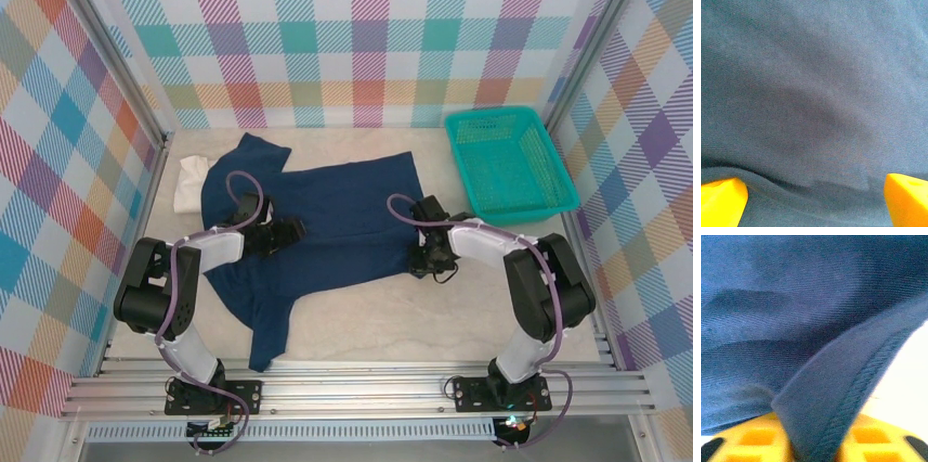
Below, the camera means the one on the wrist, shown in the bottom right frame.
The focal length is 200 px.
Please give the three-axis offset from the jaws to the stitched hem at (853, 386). Right by 13 mm, then up by 29 mm, then back by 15 mm.
